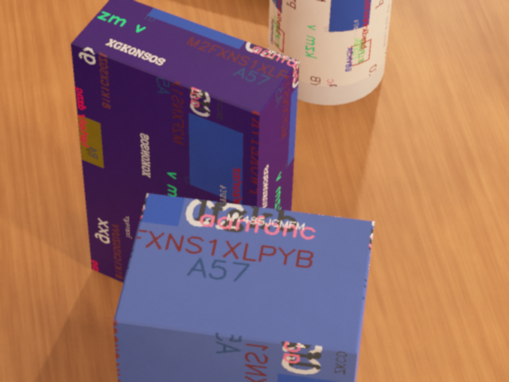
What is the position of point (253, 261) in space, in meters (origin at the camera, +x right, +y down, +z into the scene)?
(0.000, 0.027, 0.598)

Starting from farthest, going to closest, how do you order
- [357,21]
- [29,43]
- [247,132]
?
[29,43] > [357,21] > [247,132]

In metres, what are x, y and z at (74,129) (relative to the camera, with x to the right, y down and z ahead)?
(-0.101, -0.035, 0.883)

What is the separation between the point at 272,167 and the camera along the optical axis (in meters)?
0.712

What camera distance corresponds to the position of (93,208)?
776 millimetres

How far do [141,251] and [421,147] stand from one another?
1.026 feet

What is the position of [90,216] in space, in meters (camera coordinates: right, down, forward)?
(-0.082, 0.013, 0.782)

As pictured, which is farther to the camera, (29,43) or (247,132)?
(29,43)

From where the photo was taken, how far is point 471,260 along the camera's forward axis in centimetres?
82.4

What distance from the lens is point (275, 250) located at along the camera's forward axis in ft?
1.975

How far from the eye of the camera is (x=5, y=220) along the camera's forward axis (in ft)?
2.744

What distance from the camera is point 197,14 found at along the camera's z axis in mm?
949

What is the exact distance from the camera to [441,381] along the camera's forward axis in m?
0.772

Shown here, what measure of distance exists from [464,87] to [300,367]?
1.205 feet

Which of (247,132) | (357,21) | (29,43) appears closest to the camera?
(247,132)

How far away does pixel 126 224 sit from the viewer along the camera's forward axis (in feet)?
2.530

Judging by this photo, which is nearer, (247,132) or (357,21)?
(247,132)

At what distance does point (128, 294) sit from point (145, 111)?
0.139 m

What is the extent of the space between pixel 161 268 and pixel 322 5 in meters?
0.289

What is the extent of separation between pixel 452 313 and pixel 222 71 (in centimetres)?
19.9

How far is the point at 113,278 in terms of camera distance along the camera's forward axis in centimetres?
81.0

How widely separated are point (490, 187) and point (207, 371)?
31.2cm

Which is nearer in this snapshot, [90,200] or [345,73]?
[90,200]
